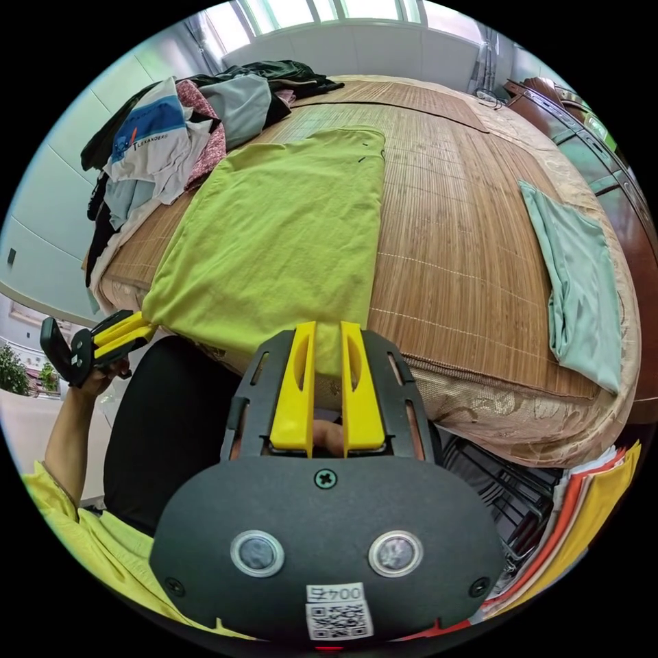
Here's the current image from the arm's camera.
The z-distance from the camera to the surface at 249,260 is 21 cm.
The camera is separated from the surface at 186,232 by 23 cm.
Relative to the camera, the surface at 332,319 sits at a depth of 19 cm.
Relative to the camera, the surface at 355,214 sits at a depth of 21 cm.
In camera coordinates, the surface at 222,297 has a depth of 21 cm.
Between the surface at 501,316 and the surface at 402,451, the greater distance from the camera belongs to the surface at 501,316.
